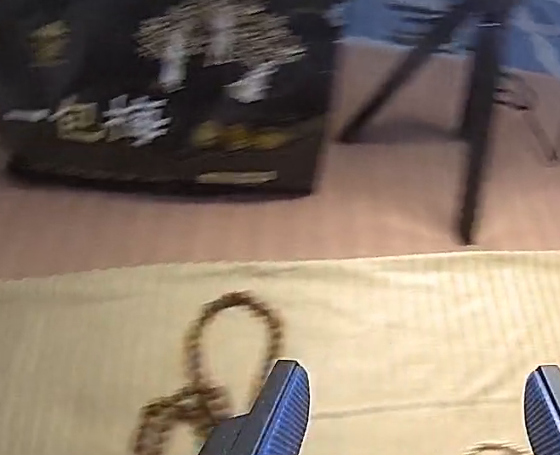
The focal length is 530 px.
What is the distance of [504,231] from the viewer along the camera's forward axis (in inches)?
14.28

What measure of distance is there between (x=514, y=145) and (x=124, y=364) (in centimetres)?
36.5

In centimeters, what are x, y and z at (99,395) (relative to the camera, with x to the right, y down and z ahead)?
(-10.1, 8.7, 26.2)

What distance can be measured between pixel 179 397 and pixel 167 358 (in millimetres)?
24

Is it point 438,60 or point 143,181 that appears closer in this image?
point 143,181

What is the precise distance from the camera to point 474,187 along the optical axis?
0.34 meters

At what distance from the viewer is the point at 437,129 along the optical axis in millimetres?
434

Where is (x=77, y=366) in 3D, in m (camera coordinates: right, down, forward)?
(-0.116, 0.074, 0.270)

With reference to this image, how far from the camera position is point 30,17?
286 millimetres

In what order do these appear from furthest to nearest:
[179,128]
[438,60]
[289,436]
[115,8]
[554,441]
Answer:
[438,60] → [179,128] → [115,8] → [289,436] → [554,441]

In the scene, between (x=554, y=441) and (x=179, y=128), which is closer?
(x=554, y=441)

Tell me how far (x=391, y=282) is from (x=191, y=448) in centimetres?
15.8

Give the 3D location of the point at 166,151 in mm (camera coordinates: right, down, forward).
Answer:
(-74, -48, 330)

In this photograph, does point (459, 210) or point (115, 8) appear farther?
point (459, 210)

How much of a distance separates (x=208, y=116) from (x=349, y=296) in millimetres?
140

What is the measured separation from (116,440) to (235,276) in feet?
0.39

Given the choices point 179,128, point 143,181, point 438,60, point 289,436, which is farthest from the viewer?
point 438,60

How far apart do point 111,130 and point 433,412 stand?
25.6 centimetres

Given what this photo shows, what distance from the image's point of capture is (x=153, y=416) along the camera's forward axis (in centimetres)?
25.7

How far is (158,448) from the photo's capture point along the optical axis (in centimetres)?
24.6

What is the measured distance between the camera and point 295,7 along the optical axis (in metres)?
0.29

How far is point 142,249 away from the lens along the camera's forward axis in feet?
1.07

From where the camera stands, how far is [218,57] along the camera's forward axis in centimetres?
30.6
